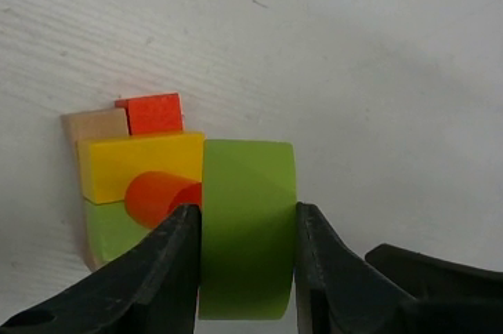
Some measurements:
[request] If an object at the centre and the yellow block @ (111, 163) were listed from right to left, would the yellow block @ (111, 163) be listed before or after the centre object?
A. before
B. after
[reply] B
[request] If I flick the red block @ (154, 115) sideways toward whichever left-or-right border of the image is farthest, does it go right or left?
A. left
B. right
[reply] B
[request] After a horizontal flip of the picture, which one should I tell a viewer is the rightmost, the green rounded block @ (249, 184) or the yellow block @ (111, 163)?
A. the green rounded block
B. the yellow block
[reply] B
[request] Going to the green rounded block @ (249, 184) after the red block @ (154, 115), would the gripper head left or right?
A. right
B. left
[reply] A
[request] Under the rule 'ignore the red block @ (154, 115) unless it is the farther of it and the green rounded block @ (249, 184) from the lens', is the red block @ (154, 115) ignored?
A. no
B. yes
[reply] A
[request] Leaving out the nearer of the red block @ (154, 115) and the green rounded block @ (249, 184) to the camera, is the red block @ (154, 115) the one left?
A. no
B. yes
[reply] B
